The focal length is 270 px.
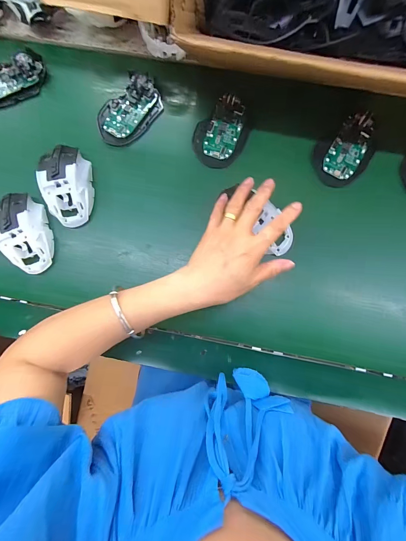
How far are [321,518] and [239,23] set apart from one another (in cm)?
46.2

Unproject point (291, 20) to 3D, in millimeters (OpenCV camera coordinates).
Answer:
(103, -292, 310)

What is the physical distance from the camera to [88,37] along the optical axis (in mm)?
416

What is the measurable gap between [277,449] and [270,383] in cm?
12.5

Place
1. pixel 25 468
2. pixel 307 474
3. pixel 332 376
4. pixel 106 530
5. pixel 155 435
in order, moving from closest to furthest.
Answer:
1. pixel 106 530
2. pixel 25 468
3. pixel 307 474
4. pixel 155 435
5. pixel 332 376

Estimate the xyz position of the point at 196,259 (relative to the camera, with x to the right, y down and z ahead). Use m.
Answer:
(-0.008, -0.012, 0.299)

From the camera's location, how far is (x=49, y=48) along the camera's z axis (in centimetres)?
41.7

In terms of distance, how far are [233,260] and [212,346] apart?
142 millimetres

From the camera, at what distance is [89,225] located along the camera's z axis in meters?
0.384

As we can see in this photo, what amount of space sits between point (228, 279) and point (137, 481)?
0.606 feet

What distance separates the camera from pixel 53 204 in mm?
362

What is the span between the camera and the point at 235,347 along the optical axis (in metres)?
0.364

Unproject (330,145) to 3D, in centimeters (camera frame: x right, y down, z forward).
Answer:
(18.3, -17.9, 38.1)

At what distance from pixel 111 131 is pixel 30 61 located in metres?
0.163

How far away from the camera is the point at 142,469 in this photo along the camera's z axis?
20.3 centimetres

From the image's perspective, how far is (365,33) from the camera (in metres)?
0.323

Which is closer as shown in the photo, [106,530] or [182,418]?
[106,530]

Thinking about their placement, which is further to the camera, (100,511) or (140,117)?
(140,117)

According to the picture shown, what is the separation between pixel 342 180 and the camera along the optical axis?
0.375 meters

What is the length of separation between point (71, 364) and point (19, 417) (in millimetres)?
76

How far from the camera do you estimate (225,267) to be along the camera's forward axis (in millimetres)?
279

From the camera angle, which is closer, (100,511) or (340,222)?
(100,511)

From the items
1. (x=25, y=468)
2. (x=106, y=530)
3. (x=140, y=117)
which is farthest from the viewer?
(x=140, y=117)
